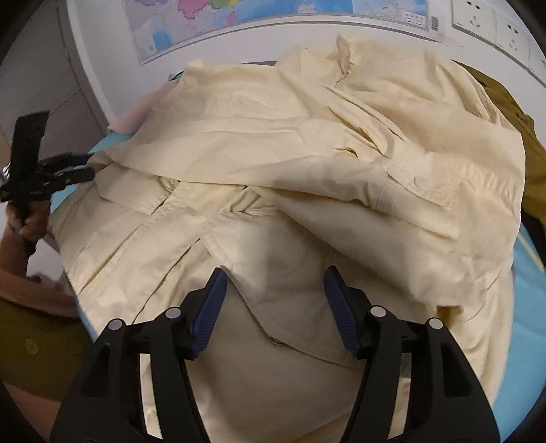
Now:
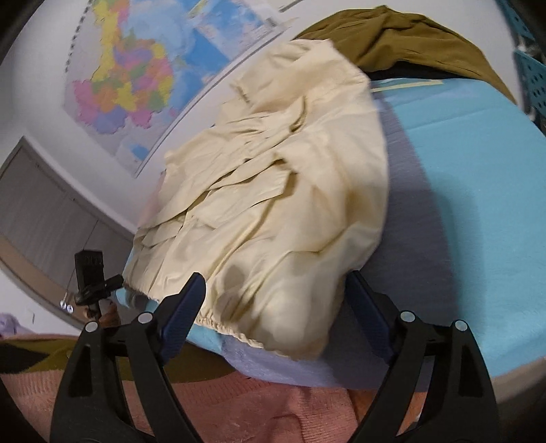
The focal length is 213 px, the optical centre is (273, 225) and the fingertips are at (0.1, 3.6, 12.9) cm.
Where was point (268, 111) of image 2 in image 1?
[399, 128]
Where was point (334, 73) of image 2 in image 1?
[504, 179]
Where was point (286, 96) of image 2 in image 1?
[437, 137]
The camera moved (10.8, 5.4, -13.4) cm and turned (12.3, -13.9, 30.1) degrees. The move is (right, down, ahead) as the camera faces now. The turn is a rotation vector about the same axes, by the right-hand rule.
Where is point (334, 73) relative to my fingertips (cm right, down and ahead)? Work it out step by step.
In image 1: (504, 179)
Lens distortion: too large to triangulate
Depth ≈ 19.6 cm
Right of the camera ≈ 7.3 cm
Down from the camera ≈ -18.0 cm
Offset = (right, down, depth) − fingertips = (7.3, -18.0, 19.6) − (0.1, 3.6, 12.9) = (7.2, -21.6, 6.7) cm
If I closed now, would that point be between the fingertips? no
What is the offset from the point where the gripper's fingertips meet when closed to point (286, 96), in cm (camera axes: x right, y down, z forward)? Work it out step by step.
In image 1: (437, 137)
Lens distortion: too large to triangulate
Depth ≈ 24.9 cm
Right of the camera ≈ 1.7 cm
Down from the camera ≈ -17.4 cm
Offset = (right, down, depth) − fingertips = (1.7, -17.4, 24.9) − (0.1, 3.6, 12.9) = (1.6, -21.0, 12.0) cm
If I closed now, would that point be between the fingertips? no
